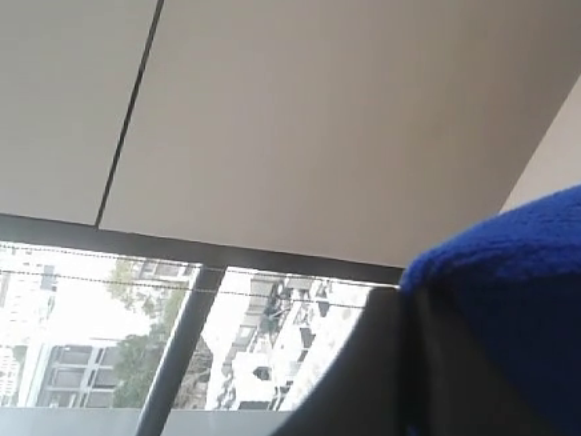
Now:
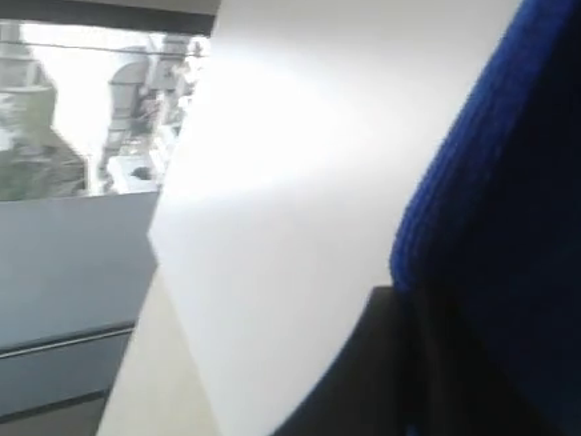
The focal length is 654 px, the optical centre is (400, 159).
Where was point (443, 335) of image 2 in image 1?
on the gripper
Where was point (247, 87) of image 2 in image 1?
hidden
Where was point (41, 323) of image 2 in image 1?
out of view
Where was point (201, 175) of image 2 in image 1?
hidden
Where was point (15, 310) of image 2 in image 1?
out of view
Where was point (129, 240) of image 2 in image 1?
out of view
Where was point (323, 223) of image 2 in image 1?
out of view
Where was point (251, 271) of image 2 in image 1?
out of view
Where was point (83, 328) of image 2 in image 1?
out of view
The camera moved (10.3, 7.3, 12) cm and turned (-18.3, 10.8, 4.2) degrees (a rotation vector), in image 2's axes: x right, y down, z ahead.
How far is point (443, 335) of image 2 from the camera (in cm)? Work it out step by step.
Same point in image 1: it moves with the camera, so can't triangulate
Depth by eye ≈ 9.6 cm
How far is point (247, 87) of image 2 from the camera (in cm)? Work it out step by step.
Same point in image 1: hidden, so can't triangulate
Depth by eye ≈ 69.2 cm
